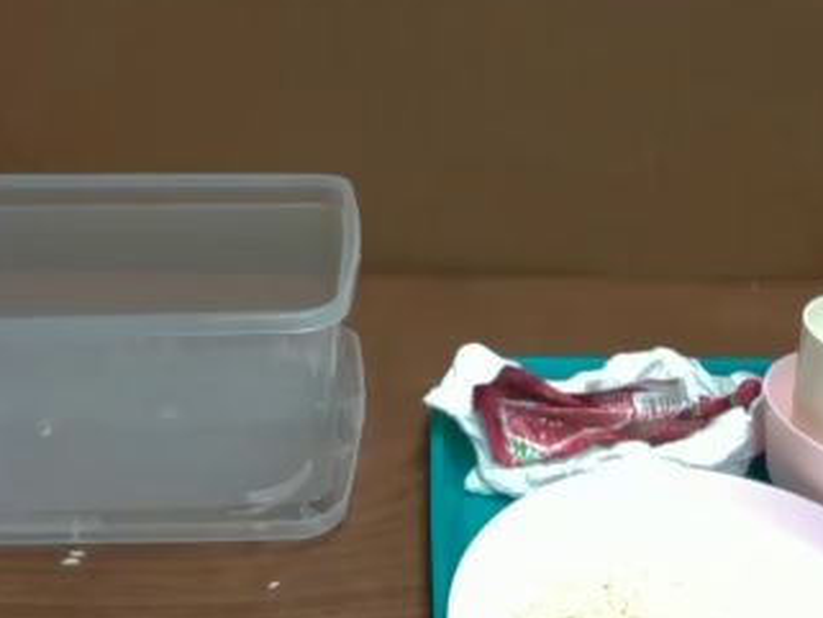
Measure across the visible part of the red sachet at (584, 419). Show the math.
Actual span: about 10.6 cm
Edges: (476, 413), (704, 427)
Apparent span = sqrt((704 - 476)^2 + (427 - 413)^2) = 228 px
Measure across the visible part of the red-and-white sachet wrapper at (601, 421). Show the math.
Actual span: about 13.9 cm
Edges: (454, 418), (754, 426)
Apparent span = sqrt((754 - 454)^2 + (426 - 418)^2) = 300 px
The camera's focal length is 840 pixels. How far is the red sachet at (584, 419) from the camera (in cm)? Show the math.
Depth = focal length * actual span / apparent span = 840 * 10.6 / 228 = 39.1 cm
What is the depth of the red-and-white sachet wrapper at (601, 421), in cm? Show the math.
Depth = focal length * actual span / apparent span = 840 * 13.9 / 300 = 38.9 cm
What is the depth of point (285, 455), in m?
0.373
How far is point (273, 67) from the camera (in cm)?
53.8
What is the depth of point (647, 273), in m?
0.624
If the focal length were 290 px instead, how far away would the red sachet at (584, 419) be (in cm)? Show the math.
Depth = focal length * actual span / apparent span = 290 * 10.6 / 228 = 13.5 cm
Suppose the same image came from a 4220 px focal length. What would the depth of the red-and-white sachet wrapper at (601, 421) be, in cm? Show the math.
Depth = focal length * actual span / apparent span = 4220 * 13.9 / 300 = 195.5 cm
